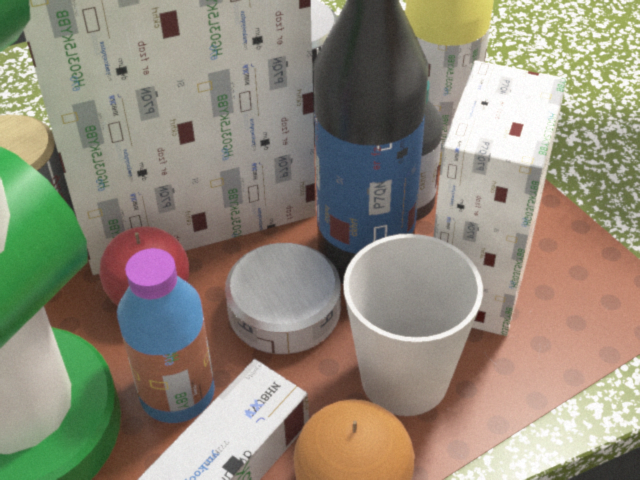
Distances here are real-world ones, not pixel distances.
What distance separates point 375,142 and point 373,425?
0.184 meters

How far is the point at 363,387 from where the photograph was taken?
71.3 cm

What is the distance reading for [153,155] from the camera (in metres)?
0.721

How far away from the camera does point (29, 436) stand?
639 millimetres

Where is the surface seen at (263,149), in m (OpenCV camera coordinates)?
(-0.042, -0.068, 0.754)

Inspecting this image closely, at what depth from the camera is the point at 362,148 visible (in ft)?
2.189

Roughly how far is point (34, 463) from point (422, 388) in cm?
25.5

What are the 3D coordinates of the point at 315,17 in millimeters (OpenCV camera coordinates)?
(-4, -184, 828)

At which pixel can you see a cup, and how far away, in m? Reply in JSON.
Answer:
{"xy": [410, 305], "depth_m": 0.710}

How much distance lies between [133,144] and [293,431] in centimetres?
22.9

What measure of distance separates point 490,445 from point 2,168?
0.366 metres

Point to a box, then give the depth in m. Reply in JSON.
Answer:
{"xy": [497, 179], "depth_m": 0.633}

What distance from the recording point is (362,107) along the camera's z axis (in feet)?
2.103

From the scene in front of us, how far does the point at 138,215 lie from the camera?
759 millimetres

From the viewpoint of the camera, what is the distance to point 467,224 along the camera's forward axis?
67.1 cm

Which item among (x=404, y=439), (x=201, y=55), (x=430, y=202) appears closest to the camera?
(x=404, y=439)

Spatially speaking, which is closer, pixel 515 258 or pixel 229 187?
pixel 515 258

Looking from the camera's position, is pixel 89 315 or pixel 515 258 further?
pixel 89 315

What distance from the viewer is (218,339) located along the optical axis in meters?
0.746
